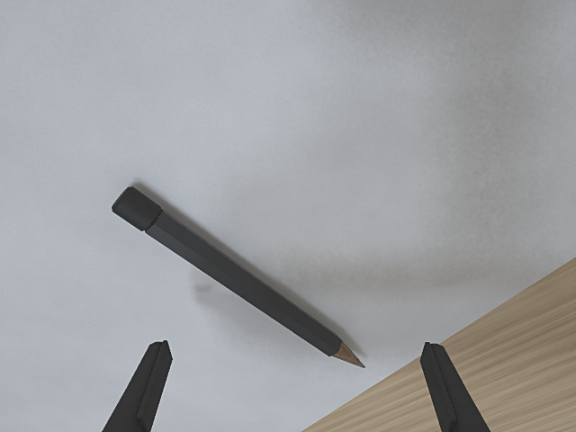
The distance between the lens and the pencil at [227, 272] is 0.13m.
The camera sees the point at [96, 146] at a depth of 0.12m.
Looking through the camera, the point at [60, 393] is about 0.20m away.
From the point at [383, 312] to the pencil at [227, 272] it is 0.07m.
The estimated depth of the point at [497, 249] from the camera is 0.14m.
